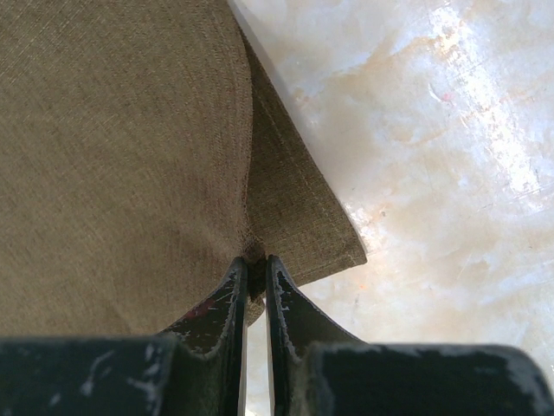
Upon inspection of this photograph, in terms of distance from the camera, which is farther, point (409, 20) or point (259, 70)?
point (259, 70)

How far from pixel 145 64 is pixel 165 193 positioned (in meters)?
0.071

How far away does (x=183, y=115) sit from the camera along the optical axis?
198mm

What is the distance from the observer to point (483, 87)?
0.158 metres

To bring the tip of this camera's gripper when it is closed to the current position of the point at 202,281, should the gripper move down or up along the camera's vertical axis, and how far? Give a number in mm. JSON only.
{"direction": "down", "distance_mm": 23}

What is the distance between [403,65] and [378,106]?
0.019 m

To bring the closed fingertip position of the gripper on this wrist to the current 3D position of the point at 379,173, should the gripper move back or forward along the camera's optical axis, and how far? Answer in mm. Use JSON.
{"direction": "forward", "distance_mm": 34}

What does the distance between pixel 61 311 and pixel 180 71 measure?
20.9 centimetres

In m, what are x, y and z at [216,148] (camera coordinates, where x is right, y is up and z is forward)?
(-0.032, 0.032, 0.199)

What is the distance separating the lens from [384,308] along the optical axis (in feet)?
0.690

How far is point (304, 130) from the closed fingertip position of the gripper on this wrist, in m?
0.071

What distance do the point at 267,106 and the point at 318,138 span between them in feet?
0.097

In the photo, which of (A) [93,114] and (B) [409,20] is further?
(A) [93,114]

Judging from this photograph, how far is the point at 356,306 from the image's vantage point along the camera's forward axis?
21.4 centimetres

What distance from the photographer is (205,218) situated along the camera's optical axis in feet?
0.706

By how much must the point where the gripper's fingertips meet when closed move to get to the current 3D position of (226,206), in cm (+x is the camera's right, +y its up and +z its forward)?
(-2.1, 2.2, 5.7)

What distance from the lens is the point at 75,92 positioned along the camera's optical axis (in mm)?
209

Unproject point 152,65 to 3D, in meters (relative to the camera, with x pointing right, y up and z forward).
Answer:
(-0.064, 0.073, 0.191)

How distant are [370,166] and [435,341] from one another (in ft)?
0.354

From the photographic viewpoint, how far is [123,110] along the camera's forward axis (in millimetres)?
206

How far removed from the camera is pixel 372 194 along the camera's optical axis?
0.614ft

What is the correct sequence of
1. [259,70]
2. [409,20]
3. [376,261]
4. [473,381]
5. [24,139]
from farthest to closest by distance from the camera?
[24,139], [376,261], [259,70], [409,20], [473,381]

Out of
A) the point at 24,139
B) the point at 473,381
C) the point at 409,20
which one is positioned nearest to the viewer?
the point at 473,381

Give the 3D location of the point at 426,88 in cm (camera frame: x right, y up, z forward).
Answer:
(6.5, 5.2, 16.3)

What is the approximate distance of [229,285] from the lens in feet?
0.352

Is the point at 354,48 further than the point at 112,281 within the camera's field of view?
No

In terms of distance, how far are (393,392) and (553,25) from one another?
172mm
